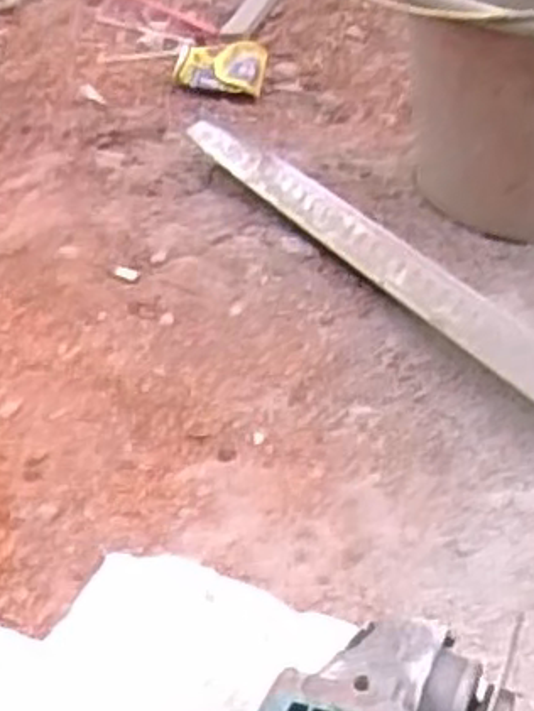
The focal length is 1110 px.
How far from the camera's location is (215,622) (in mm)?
498

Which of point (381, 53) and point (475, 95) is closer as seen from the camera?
point (475, 95)

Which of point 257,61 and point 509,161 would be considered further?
point 257,61

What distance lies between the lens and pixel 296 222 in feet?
2.823

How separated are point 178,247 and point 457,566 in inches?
15.11

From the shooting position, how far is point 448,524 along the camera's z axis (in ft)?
2.094

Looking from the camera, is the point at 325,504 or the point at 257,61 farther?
the point at 257,61

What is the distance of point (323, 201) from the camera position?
84.9 centimetres

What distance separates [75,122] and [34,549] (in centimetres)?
56.2

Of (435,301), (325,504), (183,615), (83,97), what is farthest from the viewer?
(83,97)

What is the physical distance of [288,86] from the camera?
1.180m

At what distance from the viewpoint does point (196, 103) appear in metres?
1.130

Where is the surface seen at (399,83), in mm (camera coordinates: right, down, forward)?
(140, -287, 1162)

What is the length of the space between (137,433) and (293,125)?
516 mm

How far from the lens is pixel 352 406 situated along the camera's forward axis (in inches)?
28.74

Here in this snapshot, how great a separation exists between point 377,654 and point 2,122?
2.799 ft

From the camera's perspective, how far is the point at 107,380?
76.0cm

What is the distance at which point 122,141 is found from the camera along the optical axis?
3.411 ft

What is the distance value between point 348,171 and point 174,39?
0.393 metres

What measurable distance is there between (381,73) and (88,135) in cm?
32.5

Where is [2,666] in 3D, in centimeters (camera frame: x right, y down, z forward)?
(-11.2, 13.2, 48.1)

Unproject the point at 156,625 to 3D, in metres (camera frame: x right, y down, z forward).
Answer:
(-0.048, 0.119, 0.492)

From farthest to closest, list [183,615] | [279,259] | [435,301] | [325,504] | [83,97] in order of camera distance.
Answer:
1. [83,97]
2. [279,259]
3. [435,301]
4. [325,504]
5. [183,615]
